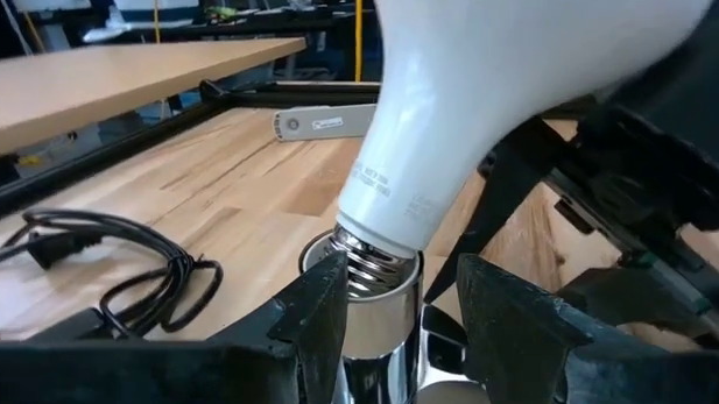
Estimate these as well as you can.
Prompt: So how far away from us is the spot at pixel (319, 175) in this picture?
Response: ~34.8 centimeters.

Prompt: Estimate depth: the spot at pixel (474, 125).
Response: ~11.3 centimeters.

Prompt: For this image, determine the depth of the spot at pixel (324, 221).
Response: ~27.7 centimeters.

